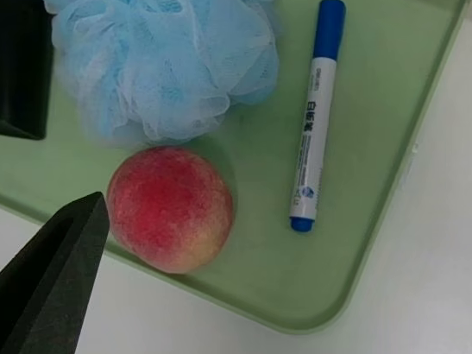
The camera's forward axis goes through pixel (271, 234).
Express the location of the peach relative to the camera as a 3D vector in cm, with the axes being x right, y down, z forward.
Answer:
(-5.5, -2.1, 30.3)
